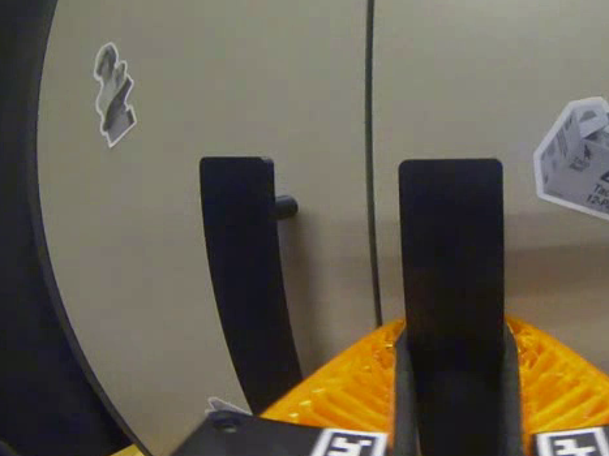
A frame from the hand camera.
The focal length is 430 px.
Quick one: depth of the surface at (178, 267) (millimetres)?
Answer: 221 millimetres
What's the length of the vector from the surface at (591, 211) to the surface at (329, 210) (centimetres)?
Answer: 10.2 centimetres
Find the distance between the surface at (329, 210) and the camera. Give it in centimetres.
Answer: 17.2 centimetres
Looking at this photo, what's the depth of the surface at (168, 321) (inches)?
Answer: 9.3 inches
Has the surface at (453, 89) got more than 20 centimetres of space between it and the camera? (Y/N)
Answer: N
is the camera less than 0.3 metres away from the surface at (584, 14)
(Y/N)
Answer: Y
